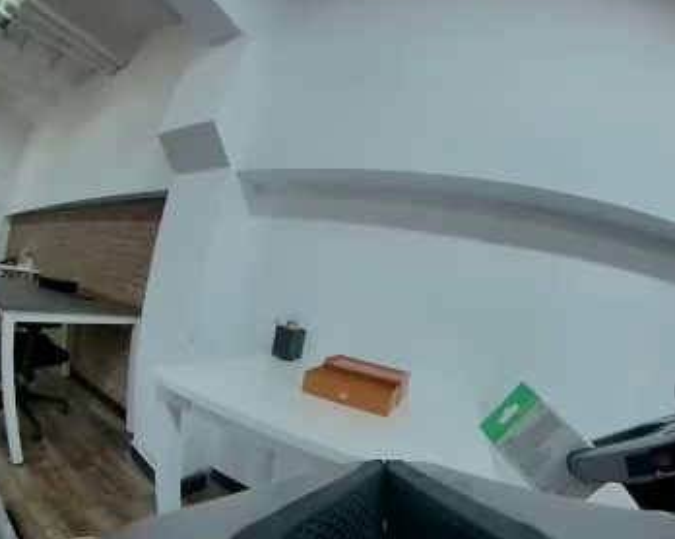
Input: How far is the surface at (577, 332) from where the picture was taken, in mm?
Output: 829 mm.
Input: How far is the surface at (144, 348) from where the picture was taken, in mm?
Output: 1377 mm.
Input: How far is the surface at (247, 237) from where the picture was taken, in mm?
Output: 1463 mm.
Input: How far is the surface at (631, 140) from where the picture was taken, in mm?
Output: 750 mm.
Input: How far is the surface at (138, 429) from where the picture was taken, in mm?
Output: 1316 mm.
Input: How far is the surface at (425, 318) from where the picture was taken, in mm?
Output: 1053 mm.
